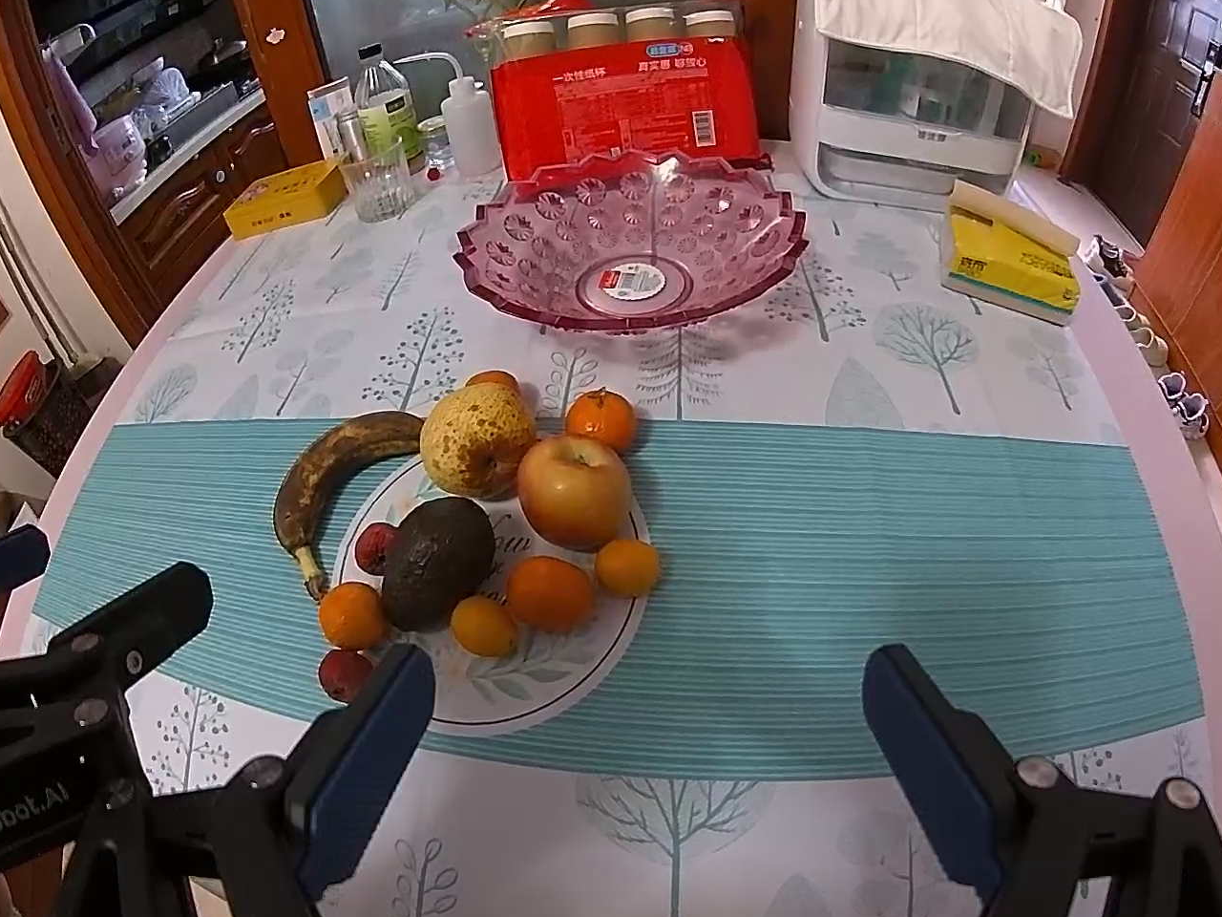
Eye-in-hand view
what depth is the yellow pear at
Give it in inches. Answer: around 12.7 inches
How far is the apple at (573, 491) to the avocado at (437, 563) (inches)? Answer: around 3.2 inches
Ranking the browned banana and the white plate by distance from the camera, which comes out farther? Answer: the browned banana
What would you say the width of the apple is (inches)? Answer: around 2.5 inches
